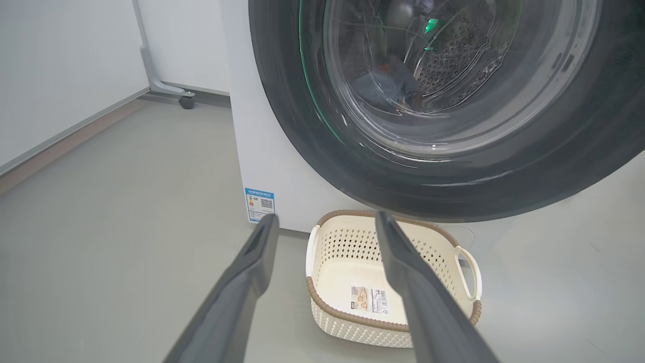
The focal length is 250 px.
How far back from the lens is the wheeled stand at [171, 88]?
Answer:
0.962 meters
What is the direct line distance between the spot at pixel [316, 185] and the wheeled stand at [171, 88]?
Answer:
0.819 meters
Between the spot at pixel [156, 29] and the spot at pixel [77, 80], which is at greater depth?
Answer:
the spot at pixel [156, 29]
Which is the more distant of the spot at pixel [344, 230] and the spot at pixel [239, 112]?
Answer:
the spot at pixel [344, 230]
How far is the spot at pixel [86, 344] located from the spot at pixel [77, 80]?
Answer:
0.764 meters
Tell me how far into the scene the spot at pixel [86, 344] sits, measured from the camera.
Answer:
0.385 meters
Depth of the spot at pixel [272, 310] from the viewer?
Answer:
0.451 meters
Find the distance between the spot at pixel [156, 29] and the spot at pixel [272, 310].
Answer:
1.007 meters
